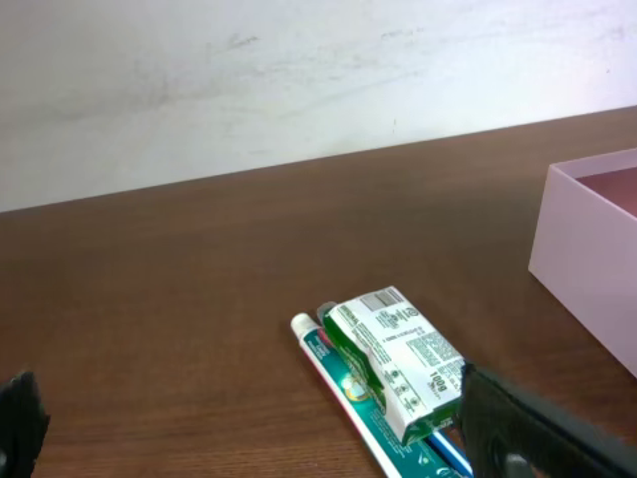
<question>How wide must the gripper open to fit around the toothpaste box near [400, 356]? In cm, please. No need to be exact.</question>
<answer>5 centimetres</answer>
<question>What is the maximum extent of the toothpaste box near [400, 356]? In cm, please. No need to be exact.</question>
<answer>9 centimetres</answer>
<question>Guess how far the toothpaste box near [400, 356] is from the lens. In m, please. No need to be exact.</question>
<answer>0.24 metres</answer>
